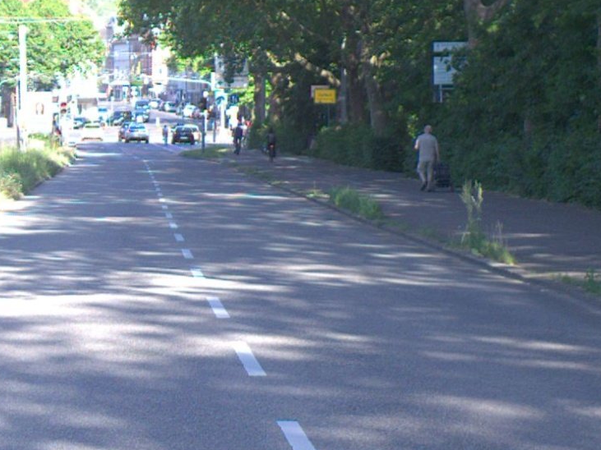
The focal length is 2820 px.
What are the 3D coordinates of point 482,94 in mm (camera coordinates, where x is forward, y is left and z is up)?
(73321, -4693, 3346)

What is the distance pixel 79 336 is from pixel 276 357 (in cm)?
260

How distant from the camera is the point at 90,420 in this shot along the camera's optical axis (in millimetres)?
15722

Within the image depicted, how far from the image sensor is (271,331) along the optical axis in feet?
76.5

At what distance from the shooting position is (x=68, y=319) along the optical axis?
973 inches

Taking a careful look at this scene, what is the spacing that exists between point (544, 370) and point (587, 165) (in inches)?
1399

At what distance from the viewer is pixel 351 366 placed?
1990 cm

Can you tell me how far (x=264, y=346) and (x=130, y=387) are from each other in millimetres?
3719

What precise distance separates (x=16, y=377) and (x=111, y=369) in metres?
1.10

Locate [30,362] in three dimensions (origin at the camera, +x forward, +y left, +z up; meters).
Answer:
(19.68, 1.89, -0.96)

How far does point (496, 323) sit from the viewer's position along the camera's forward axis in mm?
25126

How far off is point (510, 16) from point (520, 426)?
60703 millimetres

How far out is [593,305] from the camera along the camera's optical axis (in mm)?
27715

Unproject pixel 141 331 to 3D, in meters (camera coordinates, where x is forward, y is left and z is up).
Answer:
(22.93, 1.29, -0.86)

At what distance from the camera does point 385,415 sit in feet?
53.4

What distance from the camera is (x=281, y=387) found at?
18.1 metres

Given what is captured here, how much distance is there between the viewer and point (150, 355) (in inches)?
811
